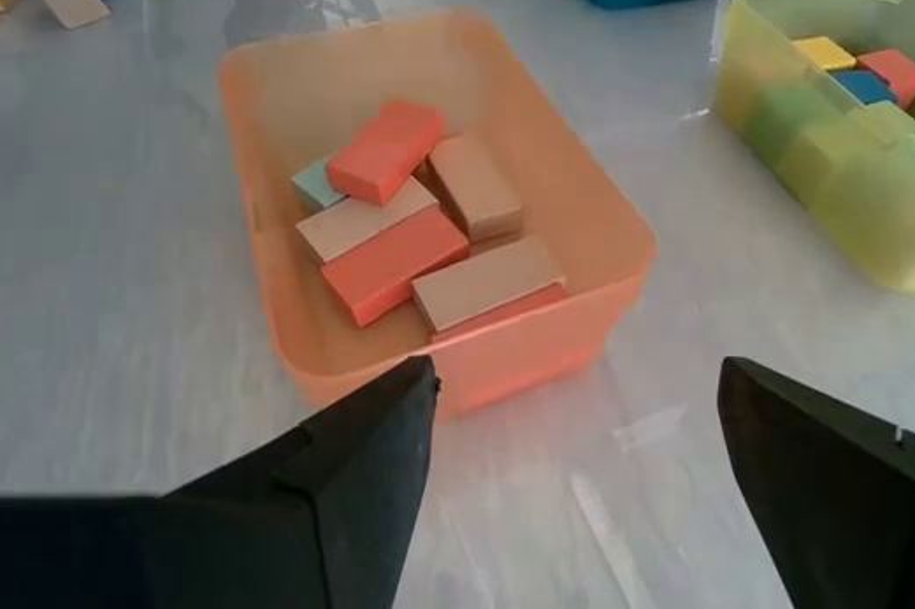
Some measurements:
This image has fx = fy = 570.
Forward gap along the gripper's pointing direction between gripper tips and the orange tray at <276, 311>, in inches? about 2.5 in
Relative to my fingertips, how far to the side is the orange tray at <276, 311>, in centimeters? left: 8.4 cm
